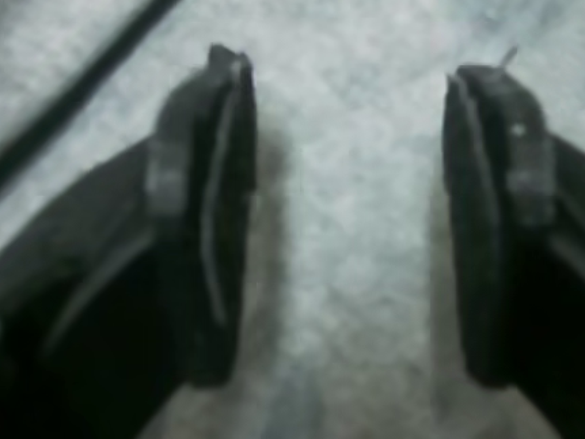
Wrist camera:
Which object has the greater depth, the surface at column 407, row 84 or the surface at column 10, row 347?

The surface at column 407, row 84.

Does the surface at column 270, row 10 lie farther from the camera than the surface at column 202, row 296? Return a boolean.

True

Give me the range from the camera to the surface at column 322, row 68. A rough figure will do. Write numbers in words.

One hundred forty-six millimetres.

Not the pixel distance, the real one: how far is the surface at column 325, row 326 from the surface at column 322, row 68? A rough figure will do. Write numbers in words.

Fifty-one millimetres.

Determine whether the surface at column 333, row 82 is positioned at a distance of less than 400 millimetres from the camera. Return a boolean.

True

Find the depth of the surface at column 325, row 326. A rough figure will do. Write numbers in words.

One hundred forty-one millimetres.

